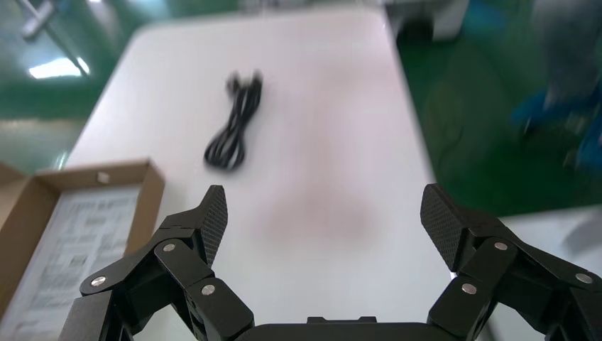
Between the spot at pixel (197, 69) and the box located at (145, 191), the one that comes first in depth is the box located at (145, 191).
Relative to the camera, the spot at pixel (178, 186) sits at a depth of forty-six centimetres.
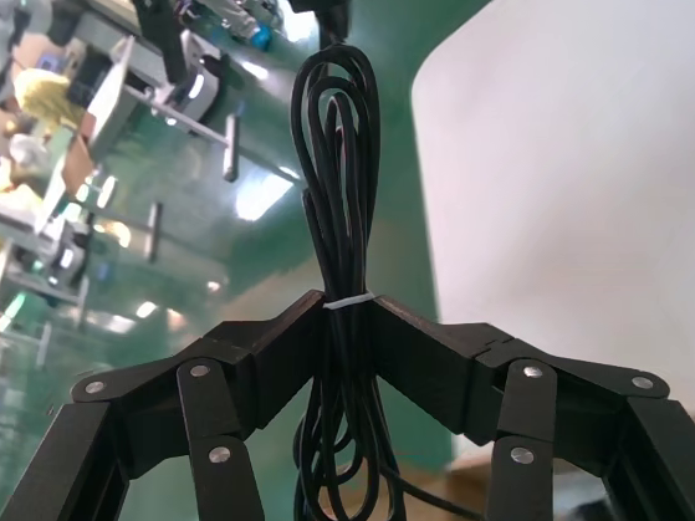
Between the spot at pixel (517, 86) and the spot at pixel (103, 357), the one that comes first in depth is the spot at pixel (517, 86).
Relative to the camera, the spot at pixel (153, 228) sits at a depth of three hundred sixty-one centimetres.
